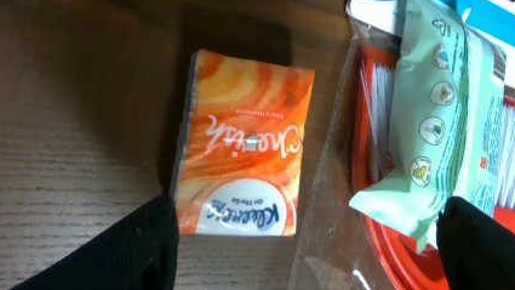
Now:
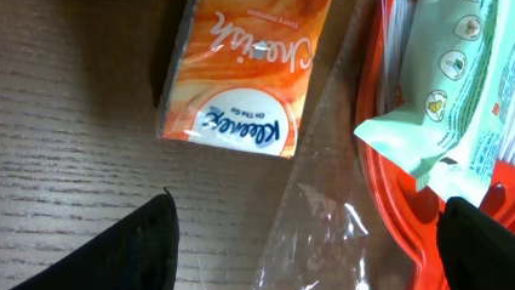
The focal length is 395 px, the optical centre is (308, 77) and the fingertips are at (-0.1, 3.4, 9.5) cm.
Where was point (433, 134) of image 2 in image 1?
[422, 198]
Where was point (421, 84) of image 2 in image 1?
[405, 151]
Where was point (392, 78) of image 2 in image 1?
[381, 146]
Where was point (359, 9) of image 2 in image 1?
[342, 85]
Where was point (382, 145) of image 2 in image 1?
[377, 213]
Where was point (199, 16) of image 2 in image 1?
[194, 120]
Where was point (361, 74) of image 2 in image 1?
[352, 145]
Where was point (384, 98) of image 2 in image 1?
[377, 165]
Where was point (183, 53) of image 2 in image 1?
[184, 155]
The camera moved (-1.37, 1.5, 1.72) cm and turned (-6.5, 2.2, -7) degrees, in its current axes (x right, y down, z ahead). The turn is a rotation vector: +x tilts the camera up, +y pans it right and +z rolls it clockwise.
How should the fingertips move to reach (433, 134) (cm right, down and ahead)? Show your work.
Match in image 1: (422, 198)
Lens distortion: small
Without the rotation = (422, 198) rotated by (6.5, -2.2, 7) degrees = (390, 161)
Parallax in x = 390 − 433 = -43 px
Pixels from centre = 390 − 308 = 82 px
Depth = (focal length × move right − pixels from centre × move ahead) / parallax = (395 × (-1.37) − 82 × 1.72) / (-43) = (-541.15 − 141.04) / (-43) = -682.19 / (-43) = 15.9 cm
Right of the camera = (x − centre x) × depth / focal length = (433 − 308) × 15.9 / 395 = 5.0 cm
Down from the camera = (y − centre y) × depth / focal length = (134 − 77) × 15.9 / 395 = 2.3 cm
From the fingertips = (right, down, depth) − fingertips = (5.0, 2.3, 15.9) − (-0.1, 3.4, 9.5) = (5.1, -1.1, 6.4) cm
Would closing now pinch that exact spot? no
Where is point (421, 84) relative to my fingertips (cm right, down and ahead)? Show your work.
Match in image 1: (405, 151)
Lens distortion: small
Without the rotation = (405, 151) rotated by (6.5, -2.2, 7) degrees = (381, 115)
Parallax in x = 381 − 421 = -40 px
Pixels from centre = 381 − 308 = 73 px
Depth = (focal length × move right − pixels from centre × move ahead) / parallax = (395 × (-1.37) − 73 × 1.72) / (-40) = (-541.15 − 125.56) / (-40) = -666.71 / (-40) = 16.7 cm
Right of the camera = (x − centre x) × depth / focal length = (421 − 308) × 16.7 / 395 = 4.8 cm
Down from the camera = (y − centre y) × depth / focal length = (84 − 77) × 16.7 / 395 = 0.3 cm
From the fingertips = (right, down, depth) − fingertips = (4.8, 0.3, 16.7) − (-0.1, 3.4, 9.5) = (4.9, -3.1, 7.2) cm
Would closing now pinch that exact spot? no
